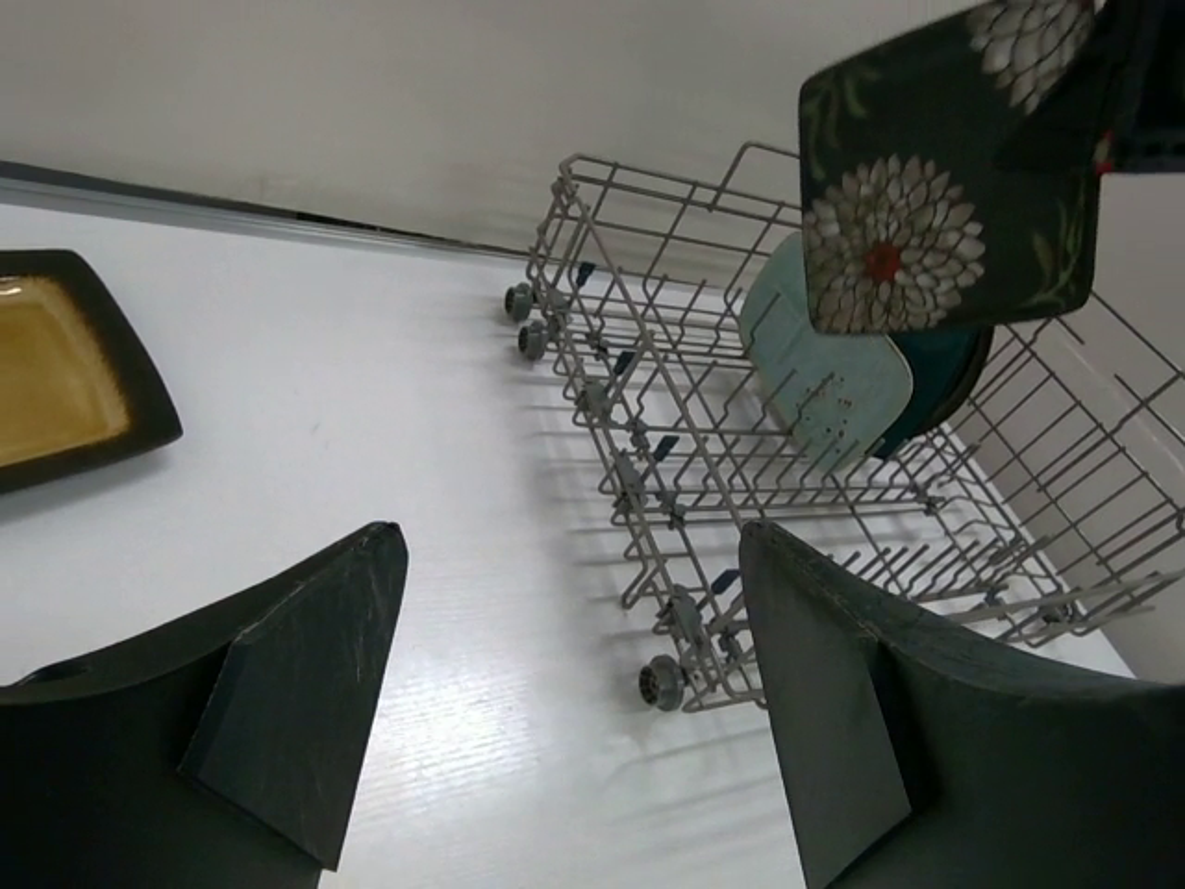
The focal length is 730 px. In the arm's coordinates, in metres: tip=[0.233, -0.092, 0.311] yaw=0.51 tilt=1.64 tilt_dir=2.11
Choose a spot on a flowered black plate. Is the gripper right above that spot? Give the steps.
Flowered black plate: pixel (923, 236)
Where the gripper would land: (353, 884)
Error right in the picture ≈ 0.253 m
Error up in the picture ≈ 0.340 m
Picture right, in the arm's axes = (cos(yaw), sin(yaw)) = (cos(0.51), sin(0.51)) = (0.873, 0.488)
Picture up, in the arm's axes = (-sin(yaw), cos(yaw)) = (-0.488, 0.873)
Move = error right · picture right + error up · picture up = 0.253 · (0.873, 0.488) + 0.340 · (-0.488, 0.873) = (0.055, 0.420) m
Target = tip + move = (0.233, -0.092) + (0.055, 0.420) = (0.288, 0.328) m
Length of the move = √(0.055² + 0.420²) = 0.424 m
Lined up (within 0.02 m)? 0.424 ≥ 0.02, so no
